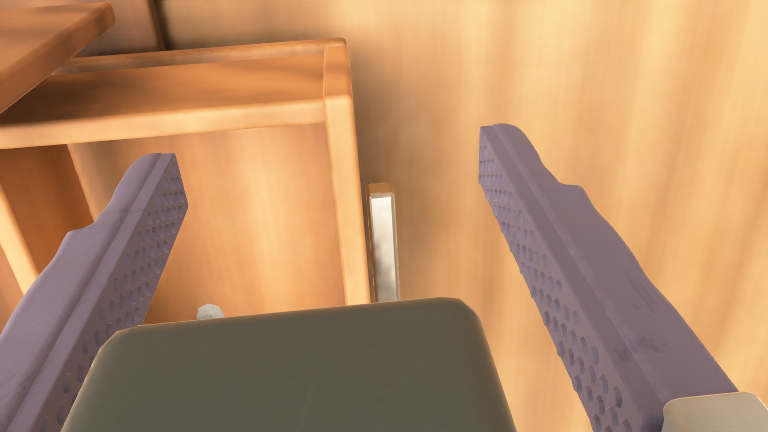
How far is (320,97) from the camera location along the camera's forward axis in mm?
187

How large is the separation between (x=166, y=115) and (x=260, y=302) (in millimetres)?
140

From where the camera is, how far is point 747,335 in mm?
383

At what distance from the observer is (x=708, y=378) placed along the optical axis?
83mm

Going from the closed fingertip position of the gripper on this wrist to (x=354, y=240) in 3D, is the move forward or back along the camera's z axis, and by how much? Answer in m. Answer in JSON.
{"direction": "forward", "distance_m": 0.038}

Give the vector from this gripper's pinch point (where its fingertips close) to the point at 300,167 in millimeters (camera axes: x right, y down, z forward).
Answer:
(-22, -8, 101)

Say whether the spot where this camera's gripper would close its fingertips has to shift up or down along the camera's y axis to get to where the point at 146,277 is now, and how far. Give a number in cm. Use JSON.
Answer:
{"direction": "down", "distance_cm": 2.7}

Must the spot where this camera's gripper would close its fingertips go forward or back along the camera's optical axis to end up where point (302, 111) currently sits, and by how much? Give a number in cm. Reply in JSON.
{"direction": "forward", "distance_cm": 1.9}

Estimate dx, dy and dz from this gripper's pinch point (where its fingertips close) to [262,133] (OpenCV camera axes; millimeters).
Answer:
(-37, -21, 92)

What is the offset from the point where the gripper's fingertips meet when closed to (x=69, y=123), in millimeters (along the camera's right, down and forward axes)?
(-80, -14, 16)

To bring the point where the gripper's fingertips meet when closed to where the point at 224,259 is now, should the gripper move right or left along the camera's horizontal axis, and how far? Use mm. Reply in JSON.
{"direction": "left", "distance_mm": 61}

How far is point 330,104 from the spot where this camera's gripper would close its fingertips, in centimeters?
2.4

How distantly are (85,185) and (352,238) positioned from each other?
0.134m

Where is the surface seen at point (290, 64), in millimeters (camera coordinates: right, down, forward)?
(-33, -54, 219)

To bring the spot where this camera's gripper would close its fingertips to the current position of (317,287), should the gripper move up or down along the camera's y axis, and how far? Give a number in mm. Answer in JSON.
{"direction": "down", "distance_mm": 49}

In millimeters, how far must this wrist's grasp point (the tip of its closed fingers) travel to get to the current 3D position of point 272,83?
51

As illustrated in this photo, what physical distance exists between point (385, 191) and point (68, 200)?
12.2 centimetres

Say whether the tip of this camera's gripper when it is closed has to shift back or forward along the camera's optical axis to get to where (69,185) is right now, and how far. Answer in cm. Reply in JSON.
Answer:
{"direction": "forward", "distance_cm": 7.1}

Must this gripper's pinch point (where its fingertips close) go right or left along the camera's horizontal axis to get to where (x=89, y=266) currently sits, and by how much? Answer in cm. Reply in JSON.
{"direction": "left", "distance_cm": 4.1}

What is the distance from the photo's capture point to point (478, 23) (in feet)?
0.895
